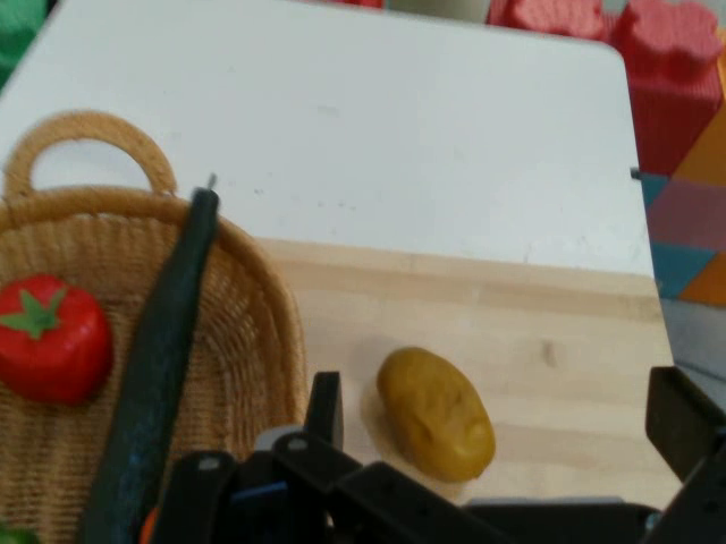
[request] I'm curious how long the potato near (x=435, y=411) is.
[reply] About 8.7 centimetres
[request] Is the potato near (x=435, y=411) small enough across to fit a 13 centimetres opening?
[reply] Yes
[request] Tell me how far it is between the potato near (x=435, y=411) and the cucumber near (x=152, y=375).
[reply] About 16.4 centimetres
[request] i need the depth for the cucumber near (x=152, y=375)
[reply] About 39.1 centimetres
